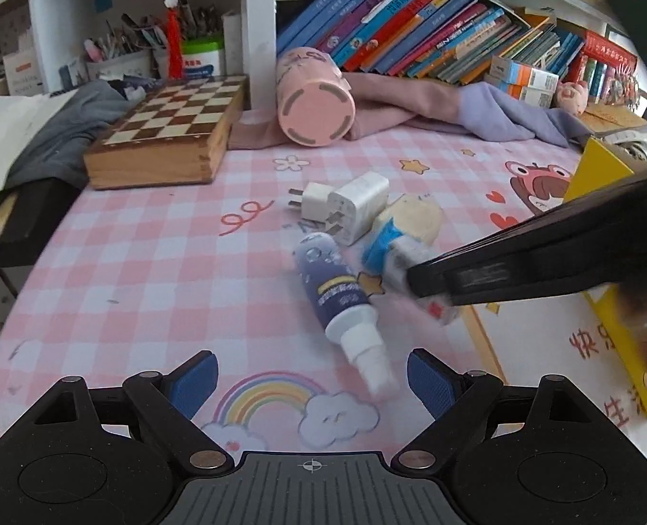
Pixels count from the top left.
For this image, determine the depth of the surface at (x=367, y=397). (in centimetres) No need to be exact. approximately 19 cm
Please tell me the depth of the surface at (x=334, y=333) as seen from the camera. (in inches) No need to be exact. approximately 8 in
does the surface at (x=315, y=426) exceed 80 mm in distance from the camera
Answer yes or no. yes
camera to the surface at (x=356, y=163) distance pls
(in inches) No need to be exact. approximately 15 in
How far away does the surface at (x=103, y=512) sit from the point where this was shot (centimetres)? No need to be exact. approximately 4 cm
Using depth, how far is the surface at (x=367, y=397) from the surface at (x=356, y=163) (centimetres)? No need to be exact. approximately 27 cm
